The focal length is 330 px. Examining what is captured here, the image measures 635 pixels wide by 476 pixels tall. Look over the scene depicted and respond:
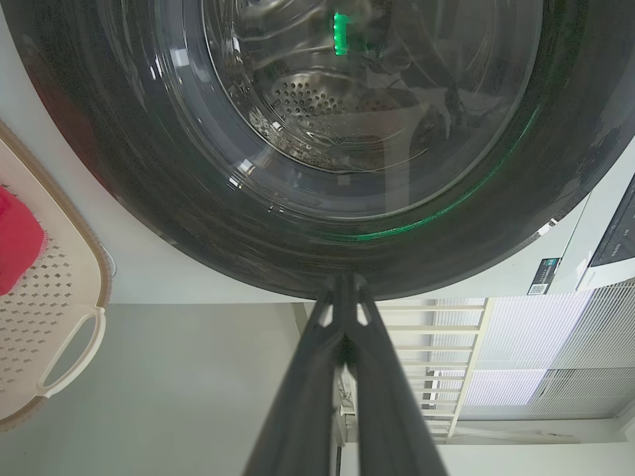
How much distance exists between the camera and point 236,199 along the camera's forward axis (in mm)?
330

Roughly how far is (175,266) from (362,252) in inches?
9.68

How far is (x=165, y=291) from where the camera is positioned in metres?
0.465

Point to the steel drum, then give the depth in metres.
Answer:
[317,112], 0.307 metres

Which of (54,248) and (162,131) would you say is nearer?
(162,131)

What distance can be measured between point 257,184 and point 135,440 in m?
0.552

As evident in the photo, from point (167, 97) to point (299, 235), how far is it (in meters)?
0.171

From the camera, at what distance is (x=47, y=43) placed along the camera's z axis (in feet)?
0.747

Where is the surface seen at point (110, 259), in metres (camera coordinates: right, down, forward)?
(-0.266, 0.028, 0.430)

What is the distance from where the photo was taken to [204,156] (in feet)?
1.023

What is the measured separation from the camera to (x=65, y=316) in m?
0.390

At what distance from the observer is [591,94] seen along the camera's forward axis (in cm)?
21.1

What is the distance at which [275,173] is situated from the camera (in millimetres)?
339

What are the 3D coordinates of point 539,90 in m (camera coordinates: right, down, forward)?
(0.176, -0.117, 0.234)

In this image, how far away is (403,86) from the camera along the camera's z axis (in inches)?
11.01

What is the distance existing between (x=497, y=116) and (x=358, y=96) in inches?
4.92

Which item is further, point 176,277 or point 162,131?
point 176,277

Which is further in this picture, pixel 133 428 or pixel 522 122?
pixel 133 428
